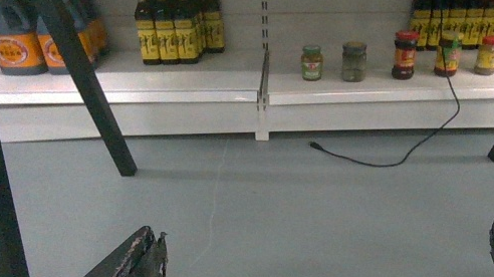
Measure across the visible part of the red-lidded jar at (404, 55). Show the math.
Real span ≈ 14.3 cm
Edges: (401, 79), (408, 31)
Span in pixels = √((408 − 401)² + (79 − 31)²) = 49 px
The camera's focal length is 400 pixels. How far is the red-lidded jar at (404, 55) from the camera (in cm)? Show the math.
Depth = focal length × real span / span in pixels = 400 × 14.3 / 49 = 116.7 cm
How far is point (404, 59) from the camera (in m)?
1.188
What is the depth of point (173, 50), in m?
1.315
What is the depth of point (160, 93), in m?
1.164
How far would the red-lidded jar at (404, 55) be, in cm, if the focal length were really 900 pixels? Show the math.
Depth = focal length × real span / span in pixels = 900 × 14.3 / 49 = 262.7 cm
